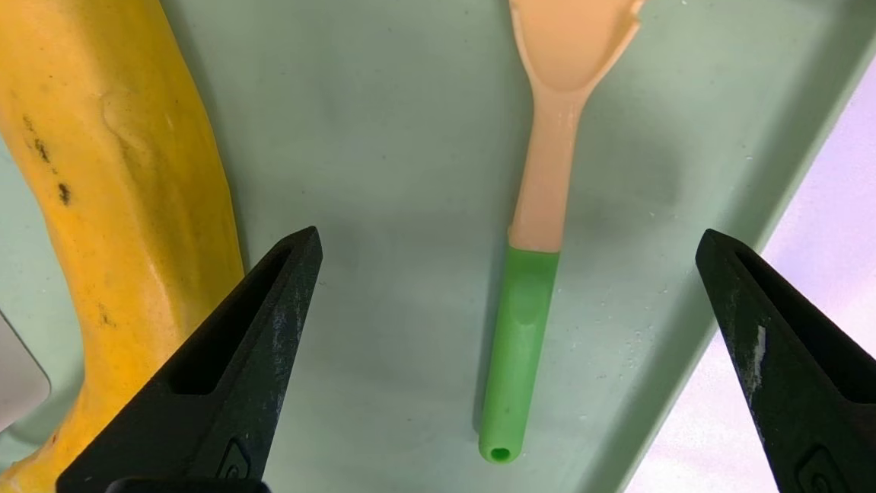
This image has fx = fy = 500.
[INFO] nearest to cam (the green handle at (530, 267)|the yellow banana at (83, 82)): the yellow banana
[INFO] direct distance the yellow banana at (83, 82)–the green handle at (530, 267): 10.6 centimetres
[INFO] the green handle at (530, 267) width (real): 1.4 centimetres
